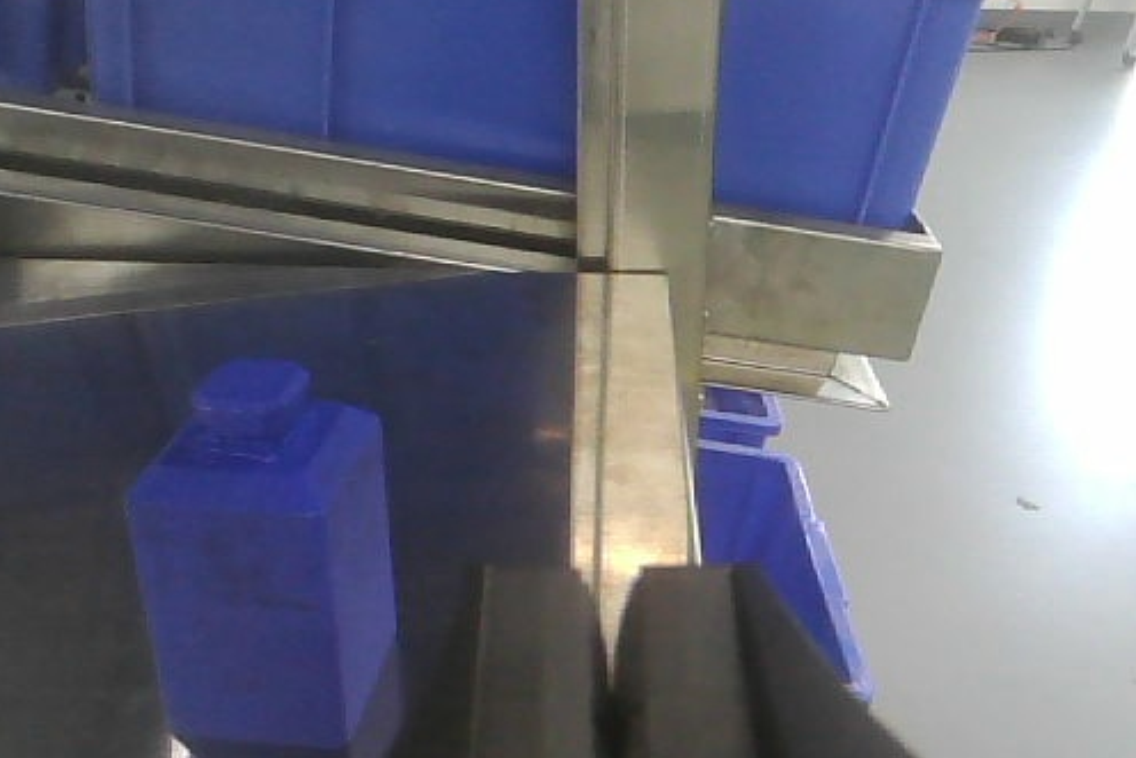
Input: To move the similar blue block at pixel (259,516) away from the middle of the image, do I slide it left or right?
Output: Left
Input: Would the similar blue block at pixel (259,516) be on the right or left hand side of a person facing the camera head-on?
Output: Right
